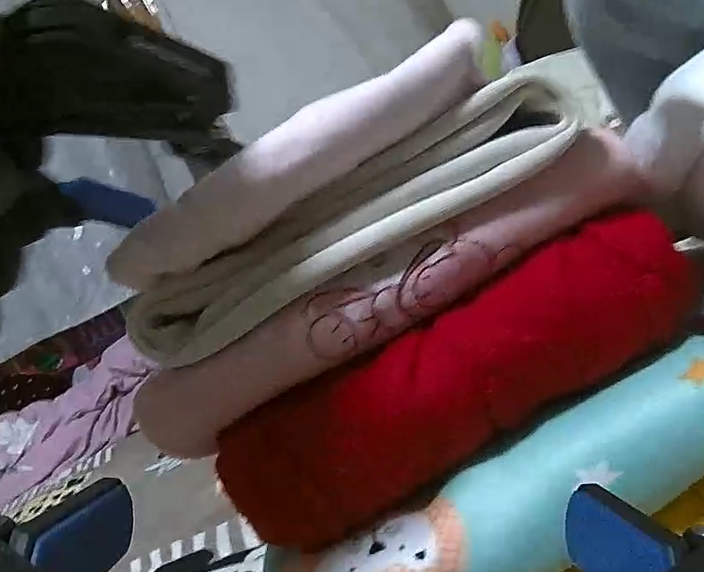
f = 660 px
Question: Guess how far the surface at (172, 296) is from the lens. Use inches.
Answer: 8.2 in

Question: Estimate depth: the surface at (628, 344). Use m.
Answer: 0.190 m

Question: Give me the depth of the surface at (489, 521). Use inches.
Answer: 7.2 in

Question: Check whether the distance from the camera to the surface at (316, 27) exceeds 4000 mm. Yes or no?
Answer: no

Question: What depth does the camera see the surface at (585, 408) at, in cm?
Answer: 19.1 cm

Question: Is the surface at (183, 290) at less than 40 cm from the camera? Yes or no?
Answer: yes

